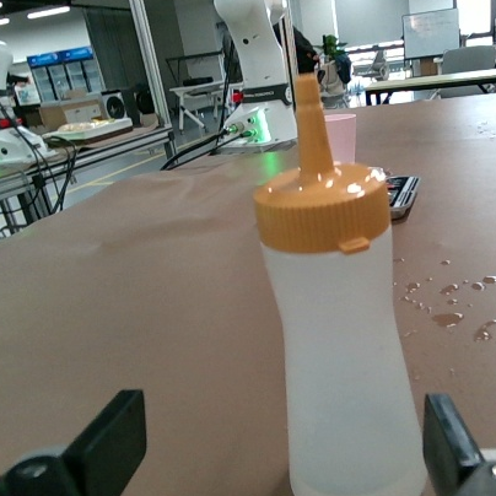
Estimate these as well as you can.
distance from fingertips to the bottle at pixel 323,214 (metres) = 0.07
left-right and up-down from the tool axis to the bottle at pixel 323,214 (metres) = right 0.01, up 0.06
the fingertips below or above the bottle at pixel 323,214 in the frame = below
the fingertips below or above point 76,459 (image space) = above
